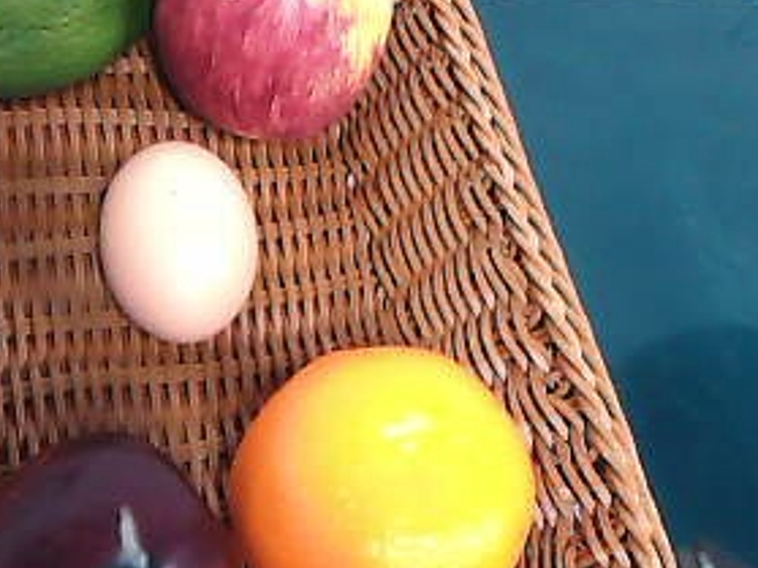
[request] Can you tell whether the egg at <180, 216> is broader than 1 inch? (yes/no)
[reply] yes
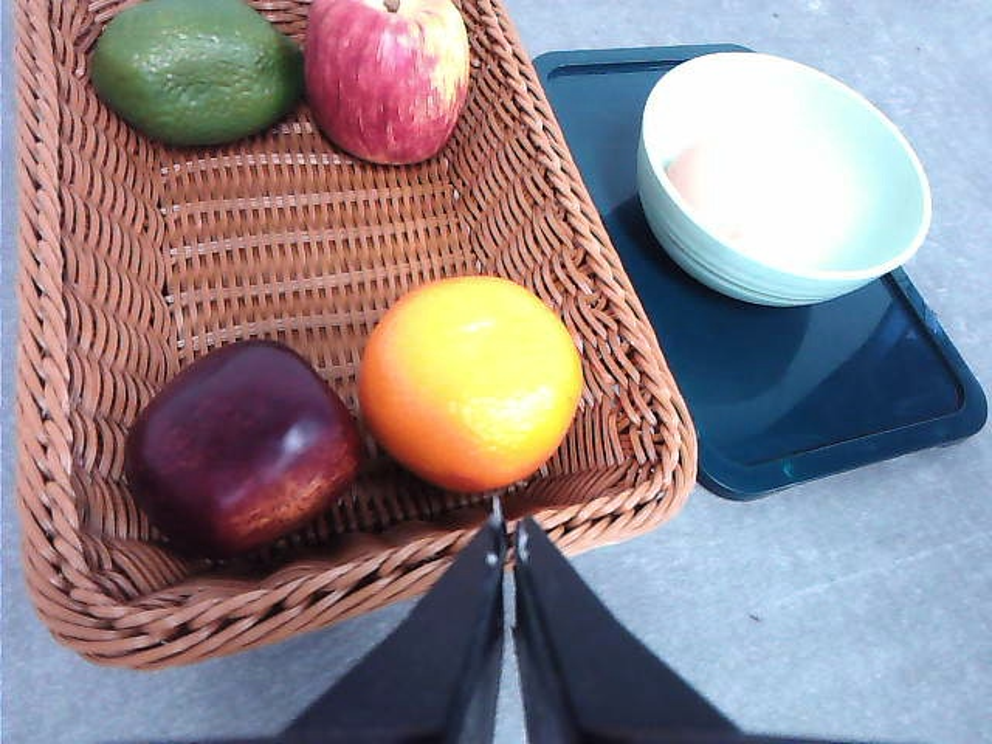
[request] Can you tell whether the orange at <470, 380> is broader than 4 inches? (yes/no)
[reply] no
